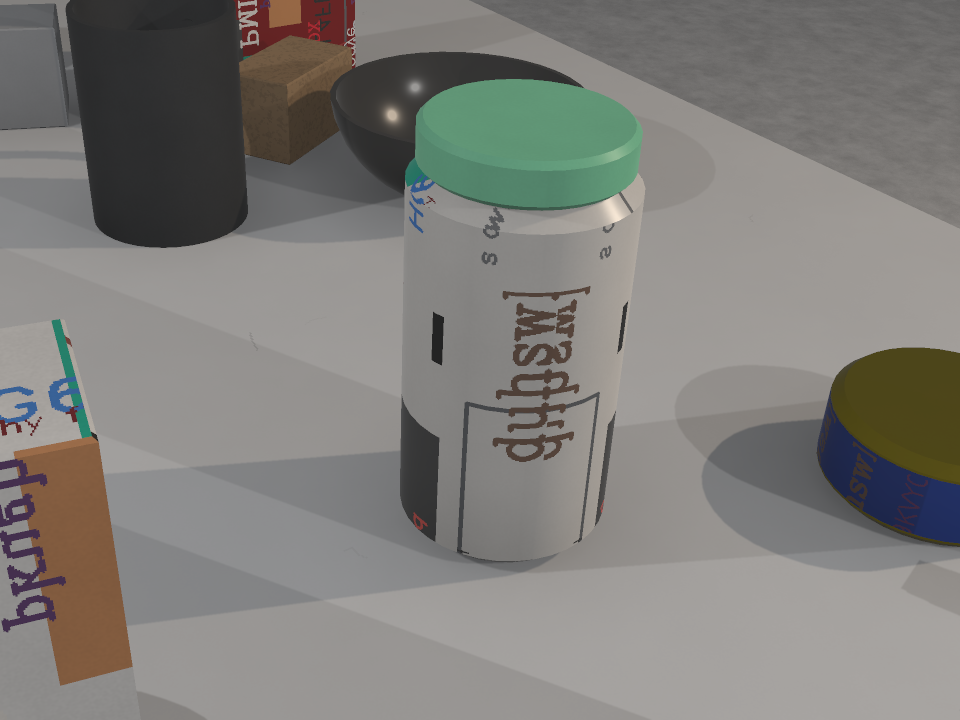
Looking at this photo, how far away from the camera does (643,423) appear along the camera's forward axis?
0.487 meters

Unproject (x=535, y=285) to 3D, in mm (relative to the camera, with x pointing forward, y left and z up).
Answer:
(350, -16, 21)

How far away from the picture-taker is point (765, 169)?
703 mm

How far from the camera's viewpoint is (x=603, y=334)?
0.371 meters

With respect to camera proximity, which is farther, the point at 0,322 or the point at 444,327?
the point at 0,322

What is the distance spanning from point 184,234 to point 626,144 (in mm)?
304

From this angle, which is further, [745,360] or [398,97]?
[398,97]

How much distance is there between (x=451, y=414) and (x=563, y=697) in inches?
3.62

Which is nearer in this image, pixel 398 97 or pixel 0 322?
pixel 0 322

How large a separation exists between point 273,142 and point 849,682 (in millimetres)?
433

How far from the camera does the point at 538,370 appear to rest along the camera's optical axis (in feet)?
1.201

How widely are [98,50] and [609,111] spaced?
278 mm

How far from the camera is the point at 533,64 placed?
68.5cm

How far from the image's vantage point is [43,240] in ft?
1.937

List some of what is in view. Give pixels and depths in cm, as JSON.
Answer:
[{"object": "mug", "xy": [160, 118], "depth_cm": 55.5}, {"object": "jar", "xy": [515, 312], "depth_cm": 35.5}]

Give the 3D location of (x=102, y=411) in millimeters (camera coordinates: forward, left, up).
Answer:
(476, 147, -20)

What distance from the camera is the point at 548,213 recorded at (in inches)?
13.49

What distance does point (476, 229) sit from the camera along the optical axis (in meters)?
0.343
